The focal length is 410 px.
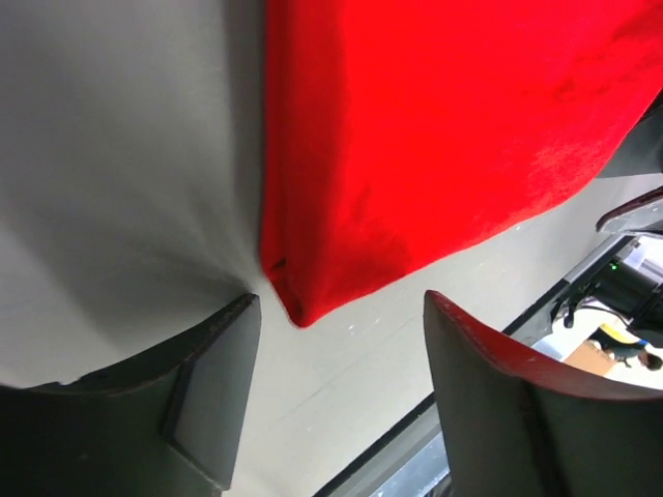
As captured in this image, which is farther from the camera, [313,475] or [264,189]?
[313,475]

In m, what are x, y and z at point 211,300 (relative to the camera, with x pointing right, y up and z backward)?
(-0.042, -0.018, -0.137)

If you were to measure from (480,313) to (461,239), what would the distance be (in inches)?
7.76

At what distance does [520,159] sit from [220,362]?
146mm

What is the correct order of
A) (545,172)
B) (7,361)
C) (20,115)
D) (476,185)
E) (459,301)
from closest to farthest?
(20,115) → (7,361) → (476,185) → (545,172) → (459,301)

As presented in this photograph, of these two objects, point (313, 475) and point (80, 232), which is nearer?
point (80, 232)

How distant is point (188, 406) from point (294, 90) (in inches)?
3.01

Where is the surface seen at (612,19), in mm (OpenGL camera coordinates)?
(112, 93, -162)

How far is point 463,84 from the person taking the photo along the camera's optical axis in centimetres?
12.9

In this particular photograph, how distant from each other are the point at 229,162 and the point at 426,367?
0.291 metres

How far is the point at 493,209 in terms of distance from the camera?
18.0cm

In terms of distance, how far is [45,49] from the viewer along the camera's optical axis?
72 millimetres

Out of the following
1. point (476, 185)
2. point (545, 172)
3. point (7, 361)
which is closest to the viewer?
point (7, 361)

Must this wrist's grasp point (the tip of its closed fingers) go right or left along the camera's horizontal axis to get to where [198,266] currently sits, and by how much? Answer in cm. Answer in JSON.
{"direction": "left", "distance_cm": 4.4}

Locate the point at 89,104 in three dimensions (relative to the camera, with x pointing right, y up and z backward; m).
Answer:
(-0.050, 0.030, -0.081)

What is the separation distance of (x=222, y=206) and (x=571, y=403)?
0.096m

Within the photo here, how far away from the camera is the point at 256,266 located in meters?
0.141

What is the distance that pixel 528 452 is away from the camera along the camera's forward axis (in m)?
0.064

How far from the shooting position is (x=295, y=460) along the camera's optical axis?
11.18 inches

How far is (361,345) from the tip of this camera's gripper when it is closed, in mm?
95

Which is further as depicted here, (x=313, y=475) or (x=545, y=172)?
(x=313, y=475)

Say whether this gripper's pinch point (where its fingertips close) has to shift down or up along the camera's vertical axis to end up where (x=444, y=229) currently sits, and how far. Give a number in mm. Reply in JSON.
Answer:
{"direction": "up", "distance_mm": 27}

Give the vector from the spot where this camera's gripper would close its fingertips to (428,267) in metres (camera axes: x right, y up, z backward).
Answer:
(0.051, 0.009, -0.081)

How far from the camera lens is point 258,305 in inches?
5.75

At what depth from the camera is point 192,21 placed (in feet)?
0.275

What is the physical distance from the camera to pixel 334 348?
0.216m

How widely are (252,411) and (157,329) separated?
3.67 inches
